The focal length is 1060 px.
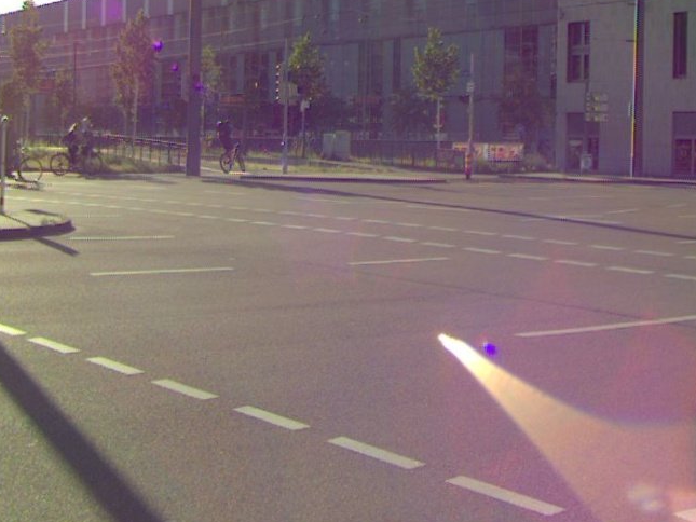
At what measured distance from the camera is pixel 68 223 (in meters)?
13.5

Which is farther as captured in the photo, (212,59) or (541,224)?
(212,59)

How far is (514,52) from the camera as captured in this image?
6572 centimetres

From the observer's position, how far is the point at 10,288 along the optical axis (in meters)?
8.53

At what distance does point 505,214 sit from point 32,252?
878 centimetres

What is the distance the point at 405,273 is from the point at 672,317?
8.55 feet

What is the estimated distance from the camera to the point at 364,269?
10.6 meters

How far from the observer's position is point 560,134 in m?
68.3

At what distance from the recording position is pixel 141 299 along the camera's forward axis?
843 centimetres

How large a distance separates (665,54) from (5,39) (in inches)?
1476

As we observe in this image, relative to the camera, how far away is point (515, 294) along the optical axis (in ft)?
30.6

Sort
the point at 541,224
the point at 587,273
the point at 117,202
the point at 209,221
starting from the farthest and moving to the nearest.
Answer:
1. the point at 117,202
2. the point at 541,224
3. the point at 209,221
4. the point at 587,273

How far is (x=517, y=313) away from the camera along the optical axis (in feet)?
27.9

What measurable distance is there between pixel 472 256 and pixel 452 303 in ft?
9.90

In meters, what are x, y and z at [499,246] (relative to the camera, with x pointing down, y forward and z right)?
(-0.19, 13.00, 1.78)

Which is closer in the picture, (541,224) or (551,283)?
(551,283)

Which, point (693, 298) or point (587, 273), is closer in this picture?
point (693, 298)

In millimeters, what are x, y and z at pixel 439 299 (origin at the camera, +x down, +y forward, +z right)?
(295, 9091, 749)

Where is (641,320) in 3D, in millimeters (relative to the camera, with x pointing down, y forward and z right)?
(416, 8485, 2216)

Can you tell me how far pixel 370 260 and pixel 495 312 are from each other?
2903 millimetres

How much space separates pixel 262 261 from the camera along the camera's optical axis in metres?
10.7

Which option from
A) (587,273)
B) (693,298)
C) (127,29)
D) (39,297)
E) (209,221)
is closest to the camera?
(39,297)

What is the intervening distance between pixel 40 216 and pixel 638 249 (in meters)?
7.44
